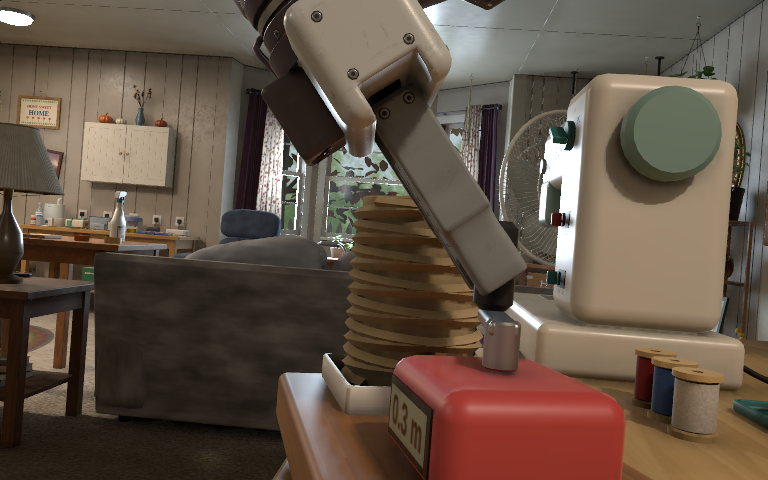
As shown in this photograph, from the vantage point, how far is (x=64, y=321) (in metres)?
3.746

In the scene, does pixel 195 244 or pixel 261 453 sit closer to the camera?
pixel 261 453

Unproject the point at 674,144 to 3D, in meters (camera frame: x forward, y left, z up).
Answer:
(0.587, -0.254, 0.084)

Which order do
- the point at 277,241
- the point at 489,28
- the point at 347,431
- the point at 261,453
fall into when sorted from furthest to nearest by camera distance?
the point at 489,28 > the point at 277,241 > the point at 261,453 > the point at 347,431

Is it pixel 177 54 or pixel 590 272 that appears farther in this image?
pixel 177 54

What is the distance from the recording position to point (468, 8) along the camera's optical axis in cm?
448.3

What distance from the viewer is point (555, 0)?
4.219 metres

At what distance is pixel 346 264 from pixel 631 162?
223.8cm

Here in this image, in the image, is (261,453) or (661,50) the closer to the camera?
(261,453)

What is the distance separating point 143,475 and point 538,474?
7.747 ft

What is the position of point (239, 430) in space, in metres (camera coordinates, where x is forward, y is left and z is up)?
(2.877, 0.620, -0.817)

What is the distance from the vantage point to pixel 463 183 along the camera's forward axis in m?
0.278

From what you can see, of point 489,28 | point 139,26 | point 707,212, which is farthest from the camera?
point 139,26

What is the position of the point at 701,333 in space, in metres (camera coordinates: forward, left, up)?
(0.638, -0.302, -0.089)

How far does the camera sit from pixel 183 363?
275.3cm

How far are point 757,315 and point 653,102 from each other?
3.687m

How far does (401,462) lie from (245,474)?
228.8 centimetres

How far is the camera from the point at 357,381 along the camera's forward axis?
359 mm

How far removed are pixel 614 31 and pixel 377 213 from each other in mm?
4881

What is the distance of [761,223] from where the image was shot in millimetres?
3766

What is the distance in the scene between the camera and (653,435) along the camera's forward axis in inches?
17.68

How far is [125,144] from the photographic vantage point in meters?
6.150

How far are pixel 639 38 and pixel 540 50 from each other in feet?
2.527
